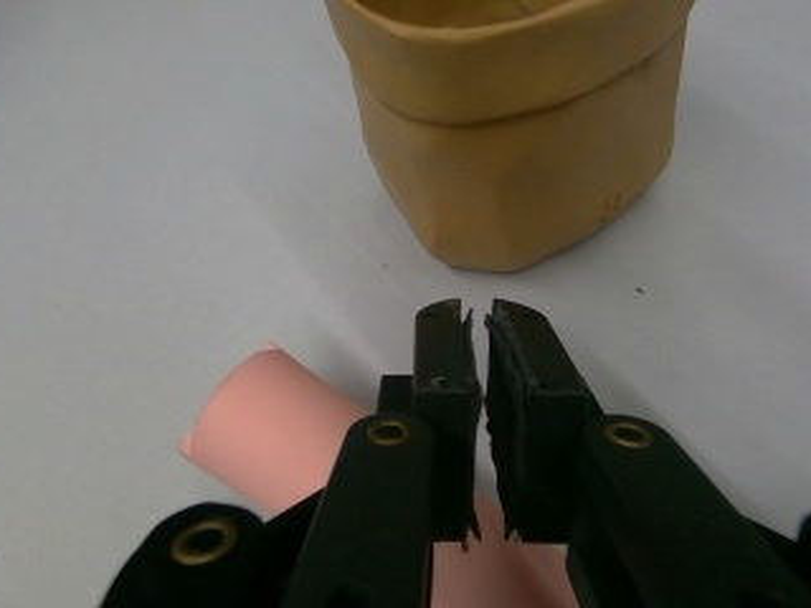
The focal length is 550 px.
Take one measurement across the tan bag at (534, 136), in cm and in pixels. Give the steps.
Actual size ≈ 7.8 cm
Opposite edges: (363, 136), (672, 136)
Apparent size = 672 − 363 = 309 px
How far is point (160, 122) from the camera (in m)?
0.206
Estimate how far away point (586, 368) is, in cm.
14.0
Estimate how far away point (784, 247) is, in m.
0.148
